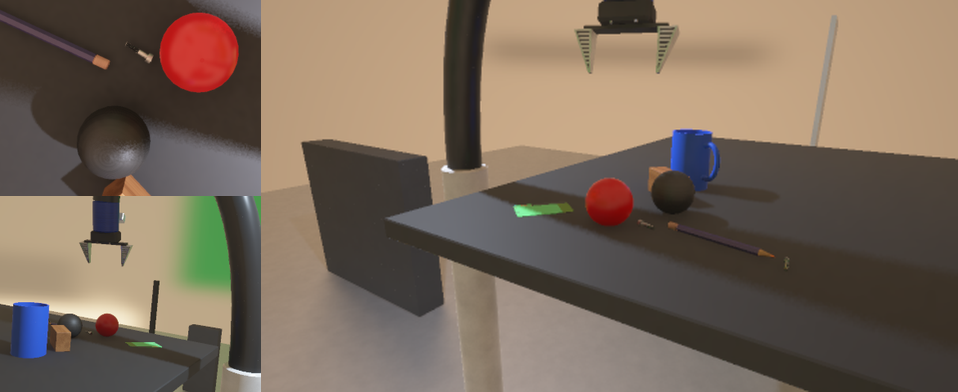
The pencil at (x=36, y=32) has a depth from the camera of 33.0 cm.
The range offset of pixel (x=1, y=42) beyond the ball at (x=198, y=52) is 8.4 cm.
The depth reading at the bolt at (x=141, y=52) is 32.7 cm.
